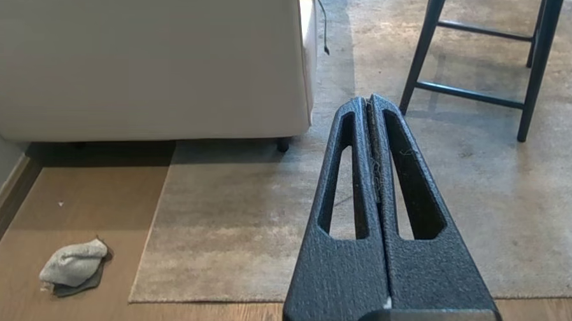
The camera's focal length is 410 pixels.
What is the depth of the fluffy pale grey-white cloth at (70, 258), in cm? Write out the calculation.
Actual size ~ 9.4 cm
Opposite edges: (62, 247), (86, 278)
Size in the image = sqrt((86 - 62)**2 + (278 - 247)**2) = 39 px
Distance = focal length * actual size / size in the image = 410 * 9.4 / 39 = 98.8 cm
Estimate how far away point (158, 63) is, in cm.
90.0
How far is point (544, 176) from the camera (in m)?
1.159
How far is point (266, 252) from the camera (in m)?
1.036
